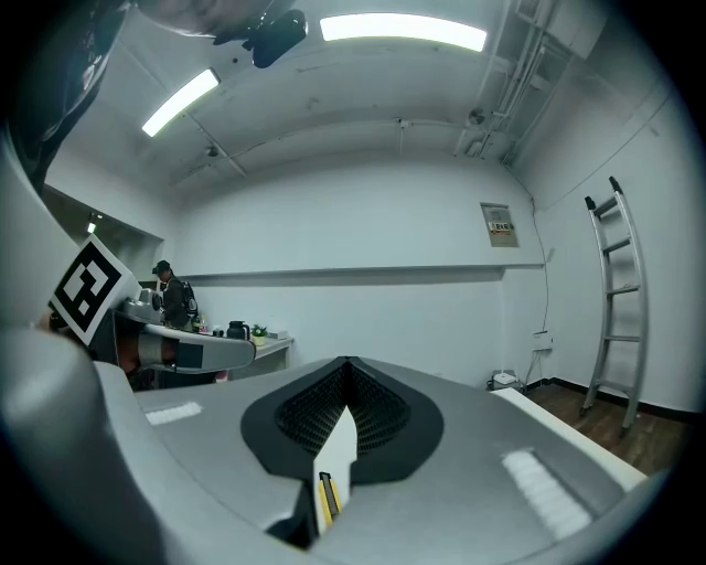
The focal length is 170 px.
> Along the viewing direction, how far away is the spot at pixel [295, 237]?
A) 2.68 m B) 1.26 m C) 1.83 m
C
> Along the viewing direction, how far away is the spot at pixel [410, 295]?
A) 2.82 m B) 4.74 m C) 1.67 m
C
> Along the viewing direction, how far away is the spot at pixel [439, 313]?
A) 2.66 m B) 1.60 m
B
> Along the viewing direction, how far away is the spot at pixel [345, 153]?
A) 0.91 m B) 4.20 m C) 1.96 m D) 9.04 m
C
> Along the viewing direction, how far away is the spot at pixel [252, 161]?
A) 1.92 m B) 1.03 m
A
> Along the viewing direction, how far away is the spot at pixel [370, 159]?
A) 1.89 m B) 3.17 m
A
